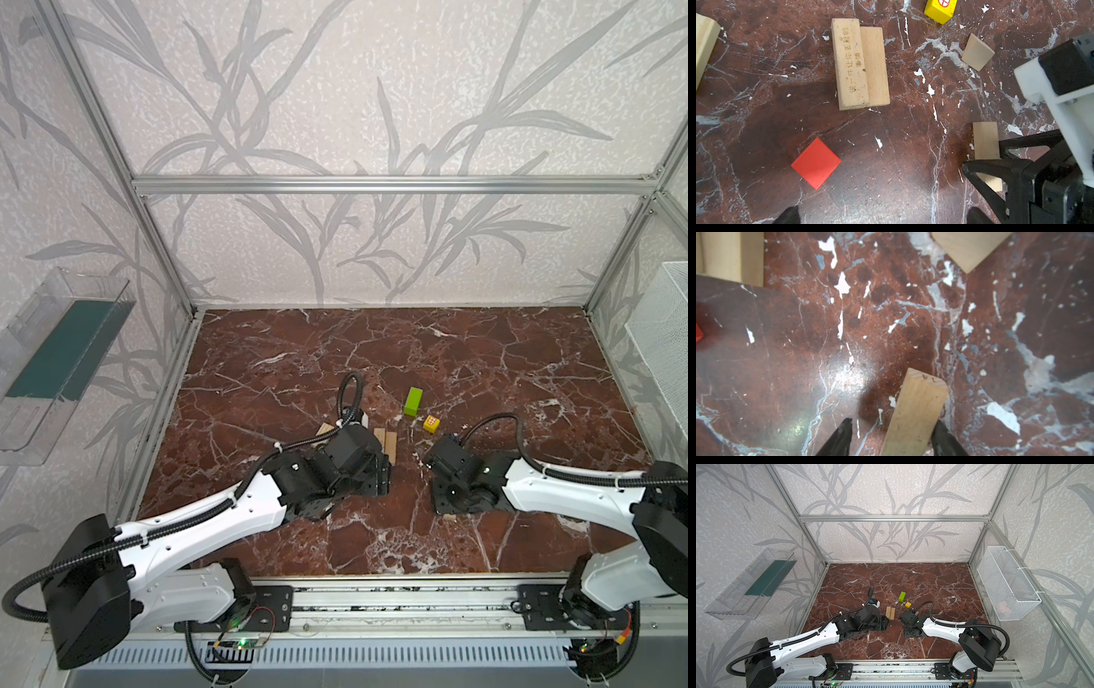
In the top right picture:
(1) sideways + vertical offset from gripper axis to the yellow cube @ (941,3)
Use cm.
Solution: Before approaching the yellow cube @ (941,3), the arm must first move 6.8 centimetres right and 7.4 centimetres up.
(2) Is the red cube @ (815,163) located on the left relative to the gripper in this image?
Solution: yes
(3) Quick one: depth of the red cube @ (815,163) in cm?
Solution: The red cube @ (815,163) is at a depth of 18.2 centimetres.
